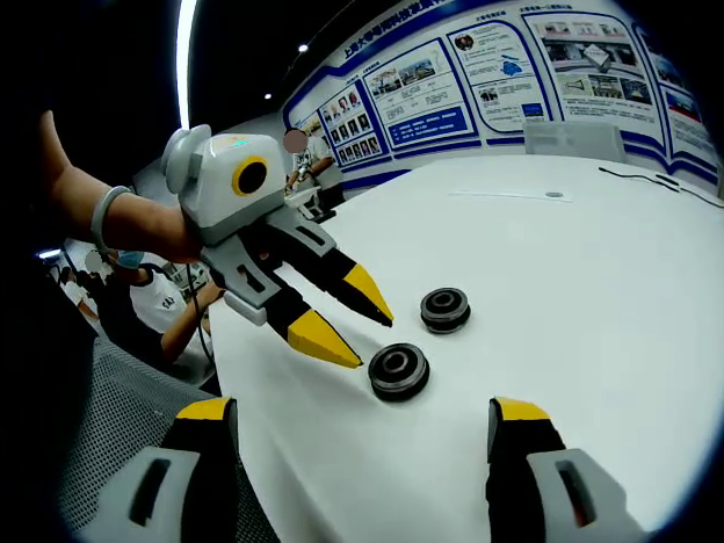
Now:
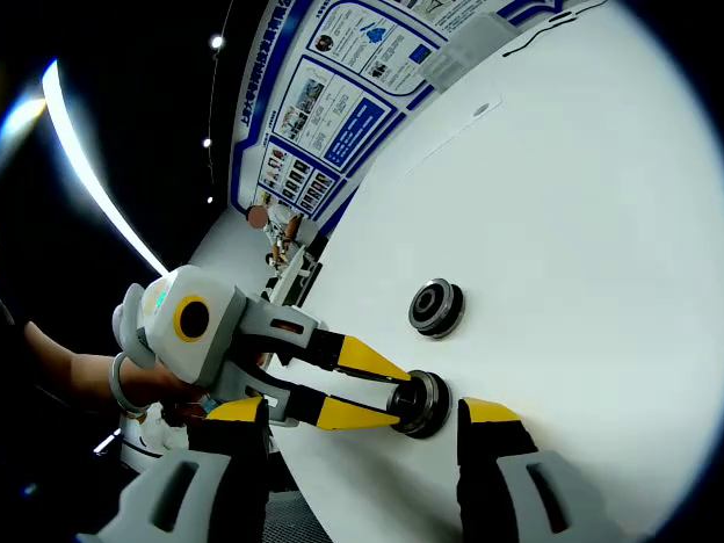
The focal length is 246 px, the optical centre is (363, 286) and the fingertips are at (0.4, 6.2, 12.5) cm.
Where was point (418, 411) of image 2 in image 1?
[397, 378]
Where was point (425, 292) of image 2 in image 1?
[446, 293]
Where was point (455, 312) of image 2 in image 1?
[459, 322]
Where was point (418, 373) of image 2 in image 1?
[416, 349]
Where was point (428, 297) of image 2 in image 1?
[447, 298]
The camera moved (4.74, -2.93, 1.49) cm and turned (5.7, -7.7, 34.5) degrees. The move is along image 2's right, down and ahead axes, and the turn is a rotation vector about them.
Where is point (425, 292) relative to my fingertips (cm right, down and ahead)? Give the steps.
In image 1: (446, 293)
Lens distortion: small
Corrected for the turn = (446, 293) rotated by (-5.7, 7.7, -34.5) degrees = (478, 256)
Parallax in x = 478 - 425 = 53 px
Pixels from centre = 478 - 363 = 115 px
Depth = (focal length * move right - pixels from centre * move ahead) / parallax = (246 * 4.74 - 115 * 1.49) / 53 = (1166.04 - 171.35) / 53 = 994.69 / 53 = 18.8 cm
Right of the camera = (x - centre x) * depth / focal length = (425 - 363) * 18.8 / 246 = 4.7 cm
Down from the camera = (y - centre y) * depth / focal length = (292 - 286) * 18.8 / 246 = 0.5 cm
From the fingertips = (right, down, depth) - fingertips = (4.7, 0.5, 18.8) - (0.4, 6.2, 12.5) = (4.3, -5.7, 6.3) cm
Between the fingers? no
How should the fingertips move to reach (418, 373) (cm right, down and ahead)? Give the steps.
In image 1: (416, 349)
Lens distortion: small
Corrected for the turn = (416, 349) rotated by (-5.7, 7.7, -34.5) degrees = (488, 323)
Parallax in x = 488 - 418 = 70 px
Pixels from centre = 488 - 363 = 125 px
Depth = (focal length * move right - pixels from centre * move ahead) / parallax = (246 * 4.74 - 125 * 1.49) / 70 = (1166.04 - 186.25) / 70 = 979.79 / 70 = 14.0 cm
Right of the camera ≈ 3.4 cm
Down from the camera ≈ 5.2 cm
From the fingertips = (right, down, depth) - fingertips = (3.4, 5.2, 14.0) - (0.4, 6.2, 12.5) = (3.0, -1.0, 1.5) cm
Between the fingers? no
